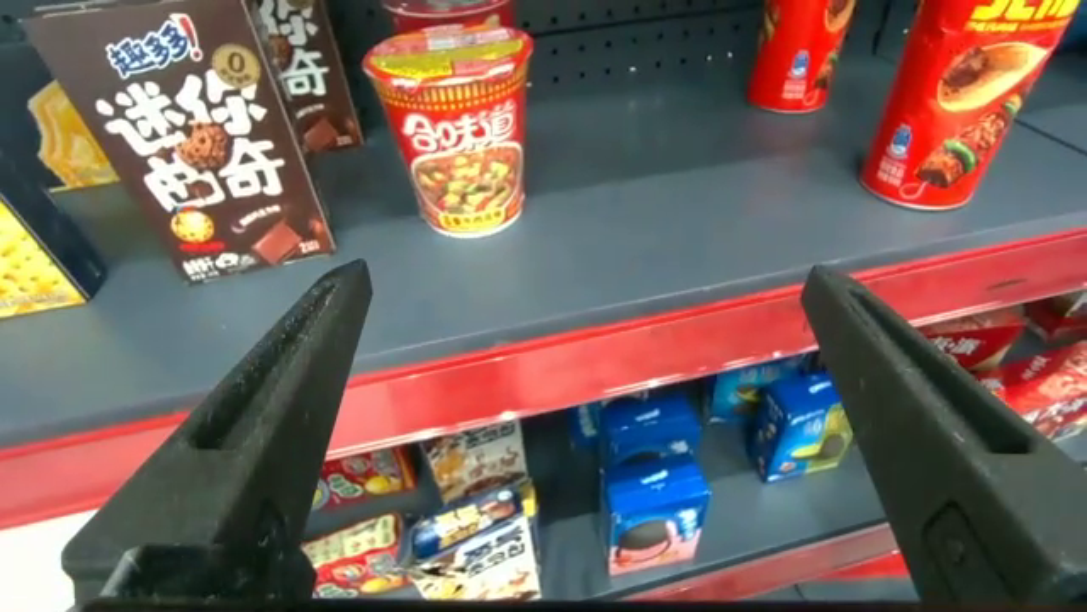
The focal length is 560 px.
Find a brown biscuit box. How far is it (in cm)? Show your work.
Pixel: (179, 145)
Edges: (108, 158), (282, 99)
Size in pixels = √((282 - 108)² + (158 - 99)²) = 184 px
True size ≈ 8.8 cm
Depth = focal length × true size / size in pixels = 560 × 8.8 / 184 = 26.8 cm
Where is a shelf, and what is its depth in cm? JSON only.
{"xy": [680, 254], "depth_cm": 33.8}
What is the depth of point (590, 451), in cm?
65.1
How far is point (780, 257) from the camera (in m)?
0.33
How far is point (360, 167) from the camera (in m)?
0.42
